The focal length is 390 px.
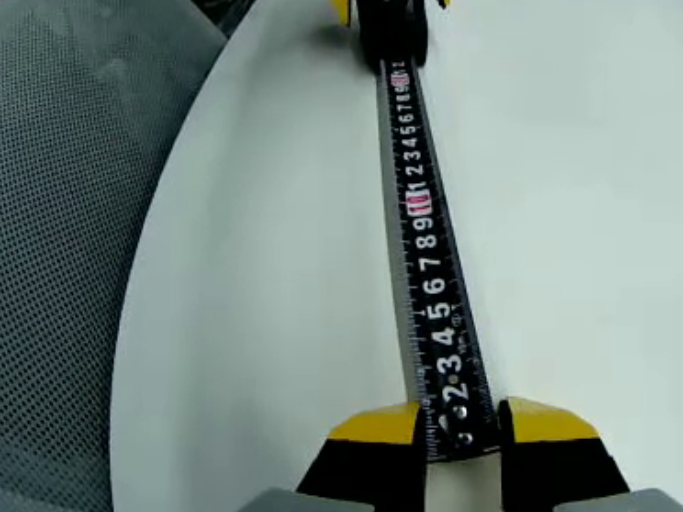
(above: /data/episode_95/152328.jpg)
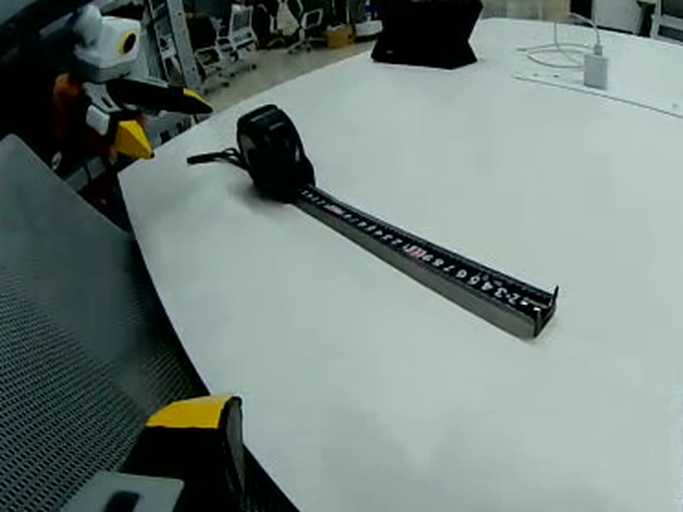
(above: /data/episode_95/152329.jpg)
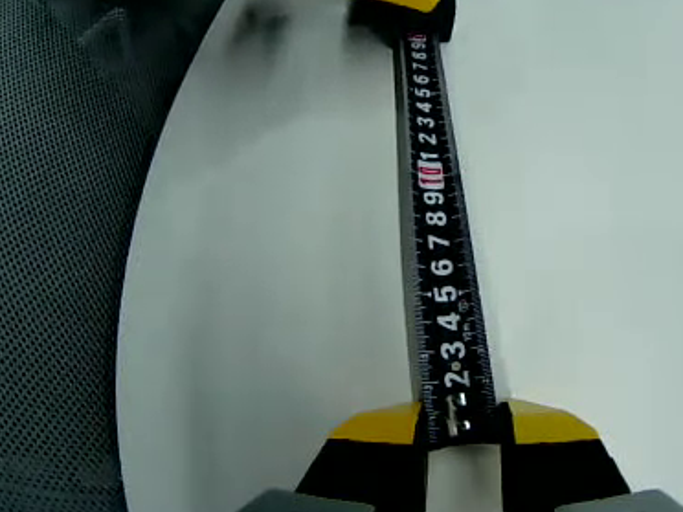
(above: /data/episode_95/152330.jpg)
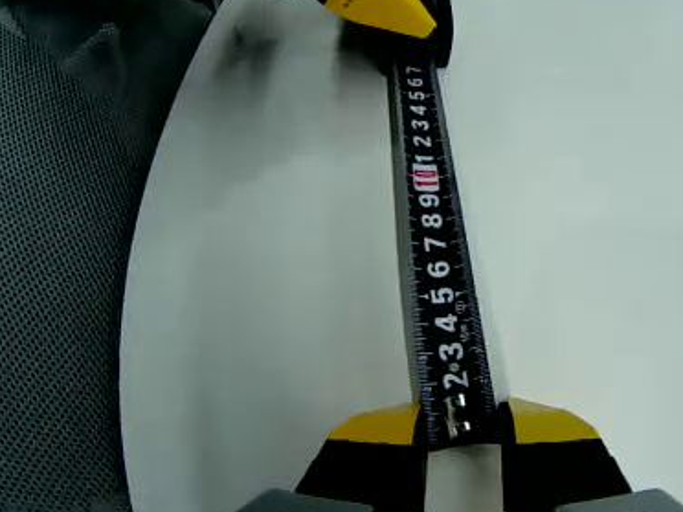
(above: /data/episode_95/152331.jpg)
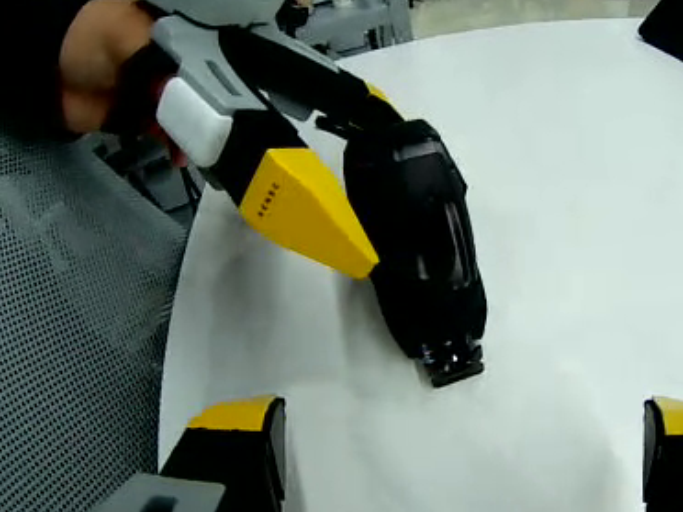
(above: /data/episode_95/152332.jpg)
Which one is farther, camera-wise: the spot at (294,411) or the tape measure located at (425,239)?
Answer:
The spot at (294,411)
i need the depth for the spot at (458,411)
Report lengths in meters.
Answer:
0.152 m
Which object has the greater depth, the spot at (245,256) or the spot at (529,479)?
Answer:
The spot at (245,256)
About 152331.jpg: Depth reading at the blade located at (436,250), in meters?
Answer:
0.134 m
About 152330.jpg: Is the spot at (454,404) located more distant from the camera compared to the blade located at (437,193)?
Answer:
No
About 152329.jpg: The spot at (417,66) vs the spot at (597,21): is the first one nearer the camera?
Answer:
Yes
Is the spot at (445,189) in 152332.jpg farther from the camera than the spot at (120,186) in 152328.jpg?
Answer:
No
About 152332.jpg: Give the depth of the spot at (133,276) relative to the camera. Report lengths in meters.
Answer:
0.257 m
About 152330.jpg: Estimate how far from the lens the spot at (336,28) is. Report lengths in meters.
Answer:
0.224 m
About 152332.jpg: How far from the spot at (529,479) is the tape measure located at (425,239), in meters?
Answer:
0.105 m
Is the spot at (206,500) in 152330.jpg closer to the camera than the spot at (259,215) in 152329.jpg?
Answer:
Yes
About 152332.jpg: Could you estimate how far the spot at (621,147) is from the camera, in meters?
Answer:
0.224 m
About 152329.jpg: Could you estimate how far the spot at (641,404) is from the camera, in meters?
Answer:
0.148 m
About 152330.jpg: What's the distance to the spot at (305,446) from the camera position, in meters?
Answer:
0.135 m
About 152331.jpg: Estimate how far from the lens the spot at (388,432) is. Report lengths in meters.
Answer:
0.090 m
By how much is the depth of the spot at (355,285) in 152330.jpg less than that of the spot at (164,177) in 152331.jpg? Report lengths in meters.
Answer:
0.061 m
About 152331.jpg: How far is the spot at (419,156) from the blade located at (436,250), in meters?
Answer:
0.042 m
